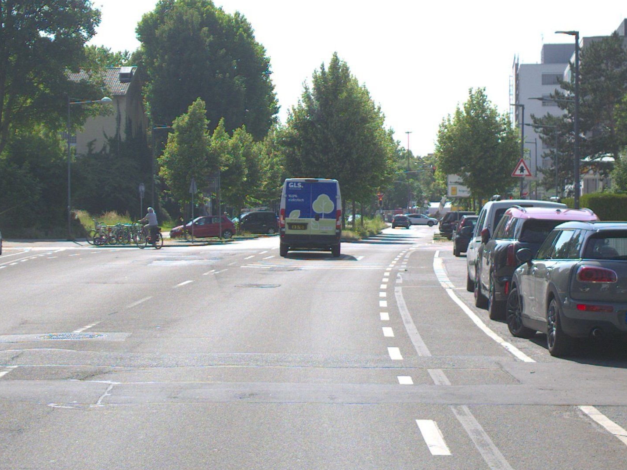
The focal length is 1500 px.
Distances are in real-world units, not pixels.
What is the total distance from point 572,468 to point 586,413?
2.57 meters

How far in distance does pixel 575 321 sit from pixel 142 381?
500 centimetres

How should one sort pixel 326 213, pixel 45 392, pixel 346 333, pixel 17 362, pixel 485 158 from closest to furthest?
pixel 45 392 → pixel 17 362 → pixel 346 333 → pixel 326 213 → pixel 485 158

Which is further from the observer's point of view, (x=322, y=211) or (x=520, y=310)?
(x=322, y=211)

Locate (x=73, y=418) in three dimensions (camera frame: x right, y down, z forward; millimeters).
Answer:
(-1691, 1285, 10590)

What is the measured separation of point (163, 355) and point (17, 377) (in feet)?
7.28

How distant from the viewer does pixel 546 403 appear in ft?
38.8

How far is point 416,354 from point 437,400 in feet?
11.7

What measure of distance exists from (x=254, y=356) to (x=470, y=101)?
6564 cm

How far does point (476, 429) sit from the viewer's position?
1034 cm

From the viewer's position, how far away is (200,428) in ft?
33.3

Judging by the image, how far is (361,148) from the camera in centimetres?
7923

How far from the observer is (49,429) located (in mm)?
10139

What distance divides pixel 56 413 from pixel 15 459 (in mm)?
1973

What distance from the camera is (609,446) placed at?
967cm

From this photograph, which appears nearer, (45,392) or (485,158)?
(45,392)

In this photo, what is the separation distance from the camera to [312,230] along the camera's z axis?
49016 mm

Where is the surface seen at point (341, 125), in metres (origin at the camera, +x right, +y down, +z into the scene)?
(1.50, -5.73, 79.30)

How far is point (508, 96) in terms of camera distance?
79.9 metres

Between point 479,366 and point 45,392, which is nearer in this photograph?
point 45,392

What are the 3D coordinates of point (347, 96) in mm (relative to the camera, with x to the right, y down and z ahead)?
(1767, -7295, 79667)

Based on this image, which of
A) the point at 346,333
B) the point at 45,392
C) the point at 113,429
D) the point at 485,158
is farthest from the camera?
the point at 485,158

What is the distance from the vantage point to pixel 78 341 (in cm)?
1644
